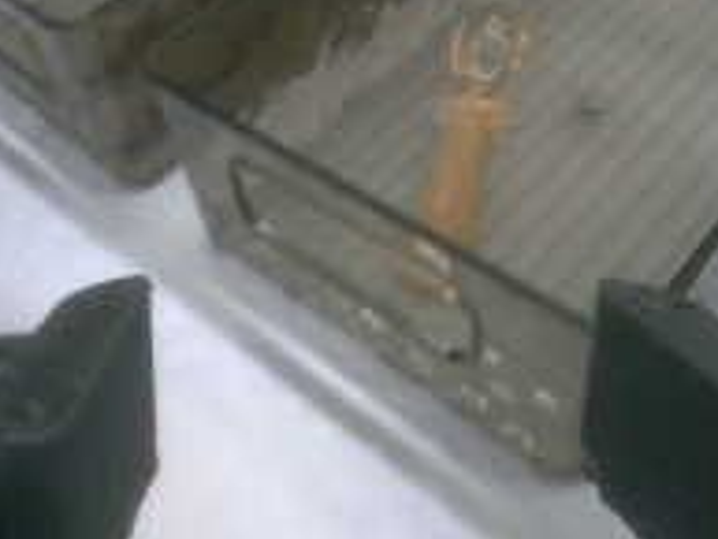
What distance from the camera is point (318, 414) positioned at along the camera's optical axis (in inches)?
9.46

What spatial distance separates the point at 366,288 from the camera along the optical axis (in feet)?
0.726

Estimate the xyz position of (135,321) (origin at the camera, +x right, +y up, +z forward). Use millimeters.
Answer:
(-24, -6, 85)

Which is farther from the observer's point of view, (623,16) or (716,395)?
(623,16)

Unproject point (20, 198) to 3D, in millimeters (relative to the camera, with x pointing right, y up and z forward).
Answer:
(-132, 27, 305)

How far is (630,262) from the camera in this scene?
0.863ft

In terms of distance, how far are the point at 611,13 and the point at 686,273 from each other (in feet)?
0.669

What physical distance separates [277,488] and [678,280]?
12.1cm

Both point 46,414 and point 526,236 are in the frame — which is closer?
point 46,414

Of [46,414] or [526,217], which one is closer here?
[46,414]

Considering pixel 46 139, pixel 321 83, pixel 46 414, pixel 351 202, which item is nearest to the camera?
pixel 46 414

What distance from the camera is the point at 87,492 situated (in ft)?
0.229

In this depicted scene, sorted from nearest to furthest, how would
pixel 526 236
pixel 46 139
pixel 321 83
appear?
pixel 526 236 → pixel 321 83 → pixel 46 139

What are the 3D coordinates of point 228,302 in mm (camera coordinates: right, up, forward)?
(-44, -11, 267)

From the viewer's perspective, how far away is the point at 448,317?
0.654 ft

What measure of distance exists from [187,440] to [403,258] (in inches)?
3.64

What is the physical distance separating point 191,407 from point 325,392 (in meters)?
0.041

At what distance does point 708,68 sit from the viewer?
31.5 centimetres

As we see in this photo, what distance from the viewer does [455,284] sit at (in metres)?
0.185

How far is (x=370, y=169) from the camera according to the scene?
29.7 centimetres

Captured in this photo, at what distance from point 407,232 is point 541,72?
16.5cm

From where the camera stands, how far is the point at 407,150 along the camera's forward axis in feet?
0.989

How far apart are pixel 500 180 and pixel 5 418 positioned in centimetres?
24.2
